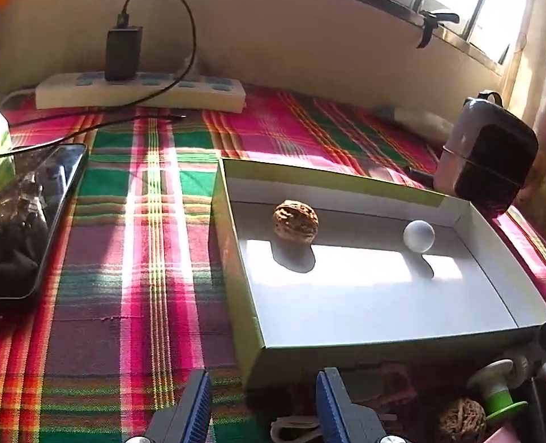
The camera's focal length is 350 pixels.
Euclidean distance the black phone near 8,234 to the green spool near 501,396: 300 mm
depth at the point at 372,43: 532 mm
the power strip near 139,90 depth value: 362 mm
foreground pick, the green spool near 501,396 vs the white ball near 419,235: The green spool
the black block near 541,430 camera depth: 130 mm
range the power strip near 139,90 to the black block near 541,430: 471 mm
